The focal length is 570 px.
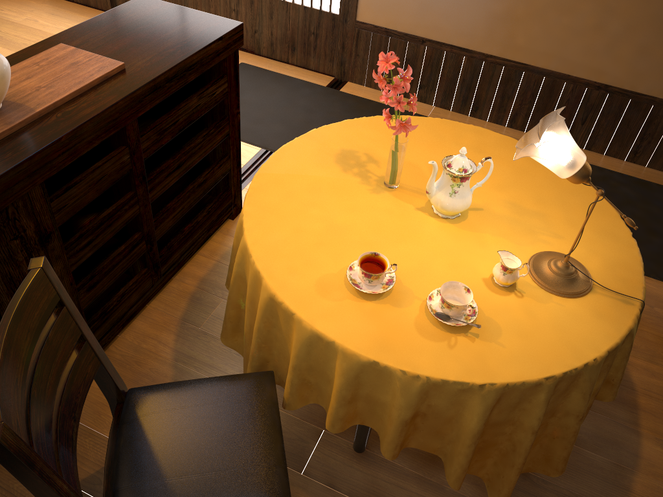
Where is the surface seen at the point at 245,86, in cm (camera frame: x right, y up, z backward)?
(-58, 99, -389)

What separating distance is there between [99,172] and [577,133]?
116 inches

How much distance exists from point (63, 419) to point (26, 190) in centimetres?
63

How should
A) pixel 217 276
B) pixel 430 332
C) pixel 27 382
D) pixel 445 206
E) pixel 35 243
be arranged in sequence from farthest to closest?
pixel 217 276
pixel 445 206
pixel 35 243
pixel 430 332
pixel 27 382

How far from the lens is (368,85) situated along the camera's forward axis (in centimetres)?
403

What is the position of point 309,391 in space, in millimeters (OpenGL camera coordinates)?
(-65, -466, -1671)

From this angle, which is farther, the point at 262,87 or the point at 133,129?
the point at 262,87

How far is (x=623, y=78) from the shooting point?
333 centimetres

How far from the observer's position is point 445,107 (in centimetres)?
389

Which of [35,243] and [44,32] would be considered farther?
[44,32]

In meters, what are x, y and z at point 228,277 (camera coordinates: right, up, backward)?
(-0.37, -0.17, -2.06)

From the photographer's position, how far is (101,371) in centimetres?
151

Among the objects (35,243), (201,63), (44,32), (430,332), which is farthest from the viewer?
(44,32)

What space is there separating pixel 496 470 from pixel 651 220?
2066 mm

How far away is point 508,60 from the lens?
353 centimetres

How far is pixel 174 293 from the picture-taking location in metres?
2.47

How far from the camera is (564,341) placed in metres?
1.56

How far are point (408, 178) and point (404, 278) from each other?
503 millimetres

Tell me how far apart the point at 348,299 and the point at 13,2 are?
4446 millimetres

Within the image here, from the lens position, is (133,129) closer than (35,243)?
No

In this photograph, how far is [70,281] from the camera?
1.86 meters

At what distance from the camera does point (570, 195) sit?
207cm

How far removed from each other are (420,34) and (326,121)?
2.70ft
